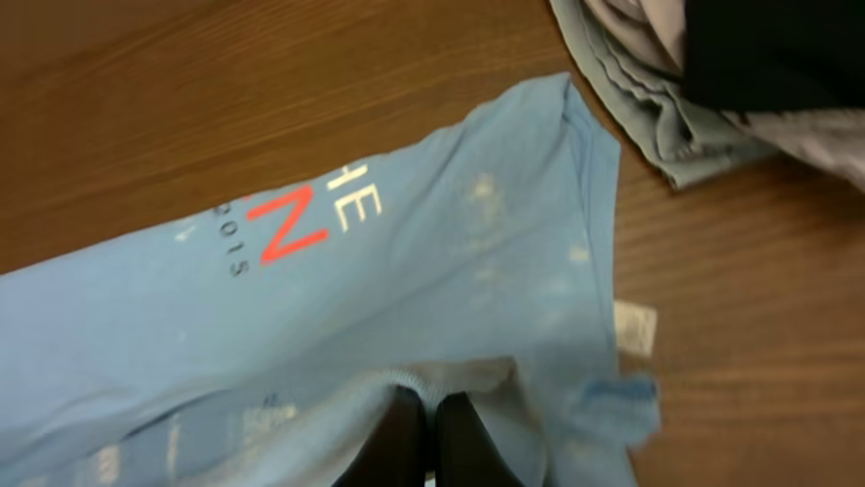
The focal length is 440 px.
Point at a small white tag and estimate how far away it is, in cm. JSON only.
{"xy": [635, 318], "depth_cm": 25.2}
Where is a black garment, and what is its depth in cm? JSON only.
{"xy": [773, 49], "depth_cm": 17.4}
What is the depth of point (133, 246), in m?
0.361
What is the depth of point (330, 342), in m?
0.297
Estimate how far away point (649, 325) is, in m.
0.249
